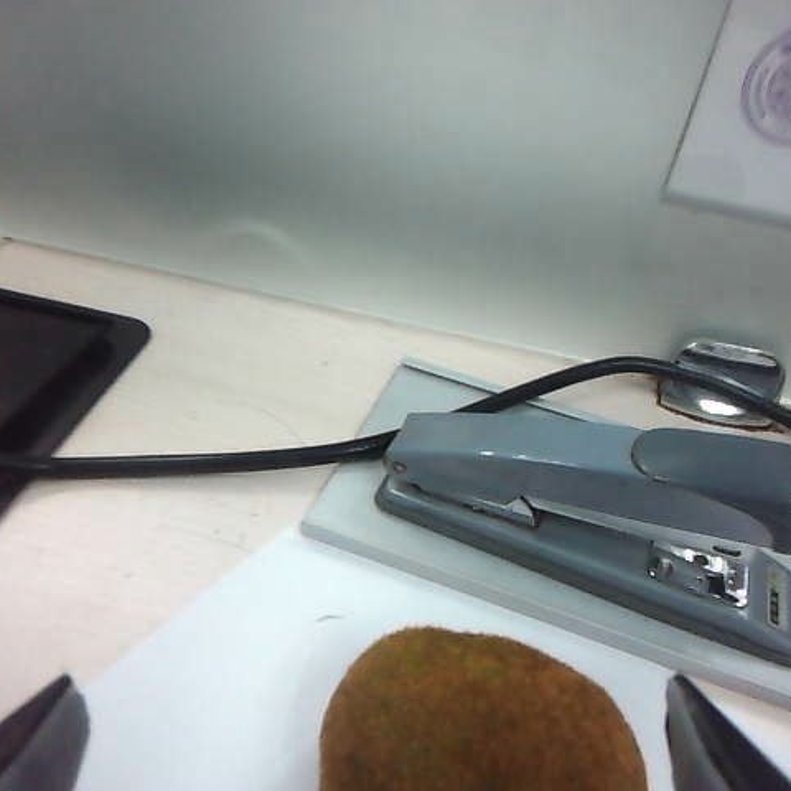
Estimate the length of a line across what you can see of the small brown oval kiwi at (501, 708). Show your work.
True size ≈ 6.2 cm
Edges: (327, 708), (618, 708)
Size in the image = 618 − 327 = 291 px
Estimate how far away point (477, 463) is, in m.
0.220
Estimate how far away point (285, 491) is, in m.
0.250
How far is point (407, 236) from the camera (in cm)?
29.7
